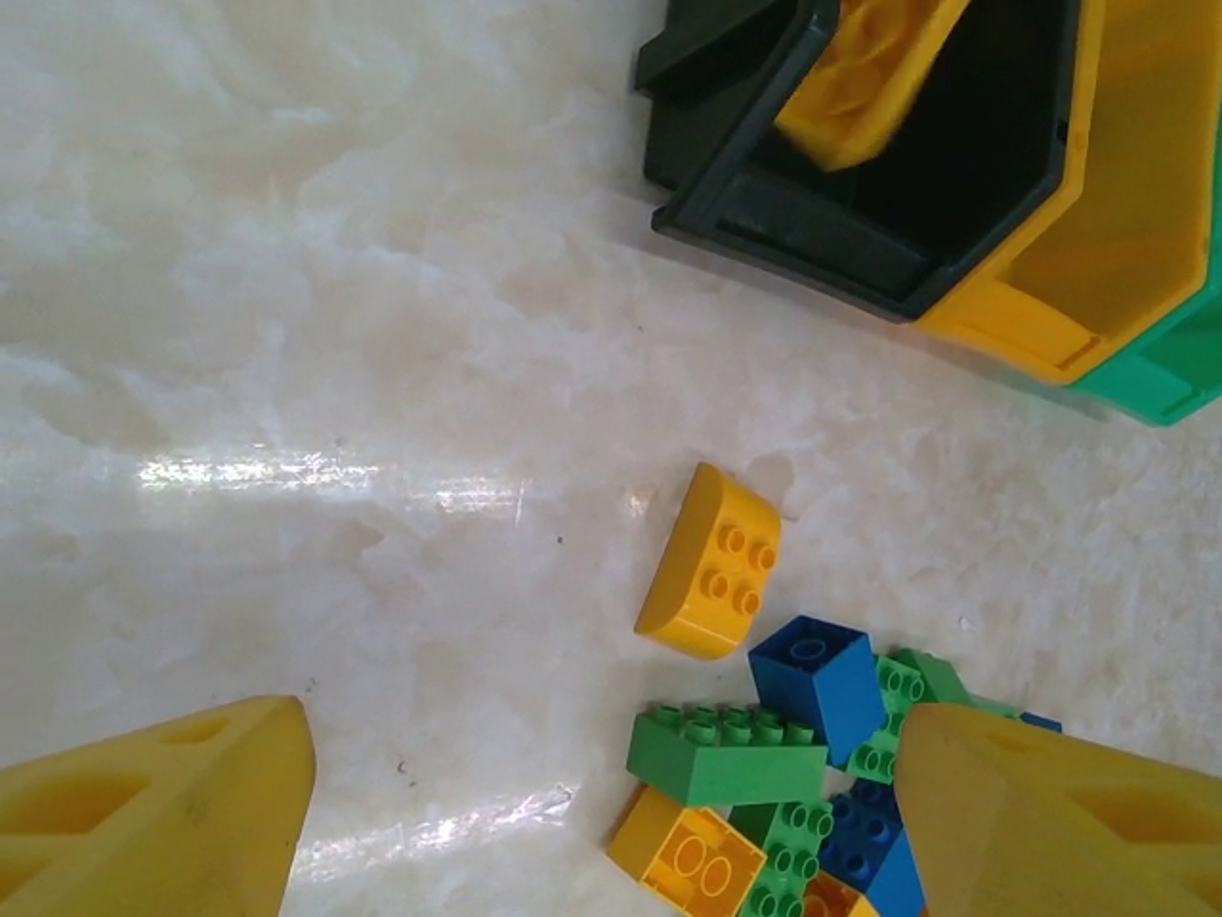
Q: Which way does the yellow brick near (707, 593) have to go in the picture to reach the green lego near (791, 830)? Up or down?
A: down
Q: Is the gripper opening of 30 mm too narrow to fit around the blue brick near (812, 669)? (Y/N)
A: Y
Q: Hey, can you tell me if the yellow brick near (707, 593) is narrower than 16 mm? (Y/N)
A: N
Q: Tell me whether the blue brick near (812, 669) needs to go down or up in the image to reach the green lego near (791, 830).
A: down
Q: The yellow brick near (707, 593) remains still. In the picture, must the green brick near (736, 755) travel down or up to get to it?
A: up
